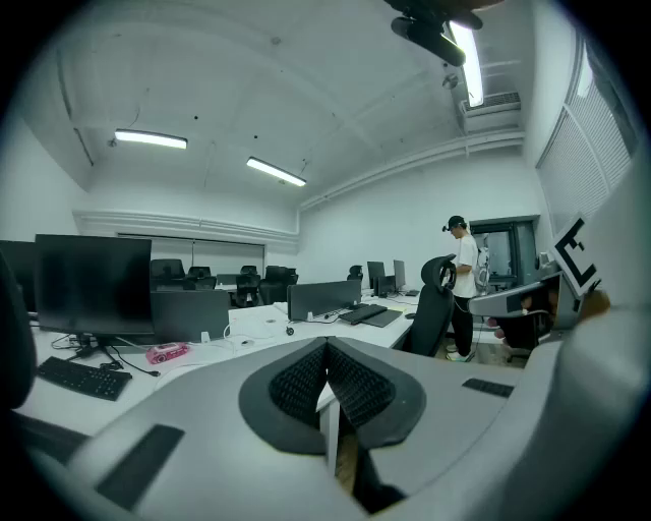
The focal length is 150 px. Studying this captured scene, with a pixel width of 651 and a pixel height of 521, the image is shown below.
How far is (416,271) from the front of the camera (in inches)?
92.71

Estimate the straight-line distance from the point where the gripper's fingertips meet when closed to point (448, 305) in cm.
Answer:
51.8

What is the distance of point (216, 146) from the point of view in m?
2.119

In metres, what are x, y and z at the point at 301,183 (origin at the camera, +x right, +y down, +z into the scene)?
(-0.452, -1.593, 2.876)

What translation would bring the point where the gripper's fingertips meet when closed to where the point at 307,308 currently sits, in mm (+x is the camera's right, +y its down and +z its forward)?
(-121, 264, 923)

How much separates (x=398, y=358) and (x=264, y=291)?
1.846 m

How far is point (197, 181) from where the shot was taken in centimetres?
256.4

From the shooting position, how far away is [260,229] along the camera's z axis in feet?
11.266

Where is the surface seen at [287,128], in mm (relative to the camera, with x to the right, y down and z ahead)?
(-630, -2306, 2113)

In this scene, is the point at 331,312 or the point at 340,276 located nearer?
the point at 331,312

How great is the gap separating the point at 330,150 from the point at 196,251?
3.683 metres

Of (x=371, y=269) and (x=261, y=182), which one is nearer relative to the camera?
(x=371, y=269)

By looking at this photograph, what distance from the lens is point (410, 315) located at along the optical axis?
3.210 ft

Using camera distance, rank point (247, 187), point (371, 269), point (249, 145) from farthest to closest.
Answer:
point (247, 187) → point (249, 145) → point (371, 269)

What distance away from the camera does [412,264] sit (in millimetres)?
2411

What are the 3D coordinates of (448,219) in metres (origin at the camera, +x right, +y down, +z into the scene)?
(1.962, -0.692, 2.009)

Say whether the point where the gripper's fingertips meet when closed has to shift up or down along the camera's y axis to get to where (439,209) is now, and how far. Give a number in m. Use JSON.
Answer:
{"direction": "up", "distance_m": 0.935}

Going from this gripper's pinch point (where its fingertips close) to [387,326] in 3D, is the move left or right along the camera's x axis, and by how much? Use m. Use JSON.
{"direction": "right", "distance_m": 0.379}

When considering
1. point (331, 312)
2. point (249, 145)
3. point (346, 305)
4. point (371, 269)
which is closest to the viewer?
point (331, 312)

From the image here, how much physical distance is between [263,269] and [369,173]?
11.551ft

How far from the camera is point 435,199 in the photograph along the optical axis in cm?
214.0

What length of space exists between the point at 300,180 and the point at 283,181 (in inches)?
17.56

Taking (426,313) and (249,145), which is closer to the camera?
(426,313)

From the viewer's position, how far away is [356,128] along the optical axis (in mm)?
2067

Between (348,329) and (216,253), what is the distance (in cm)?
373.5

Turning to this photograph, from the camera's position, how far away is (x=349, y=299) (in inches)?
53.28

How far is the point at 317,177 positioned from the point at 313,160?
58.7 cm
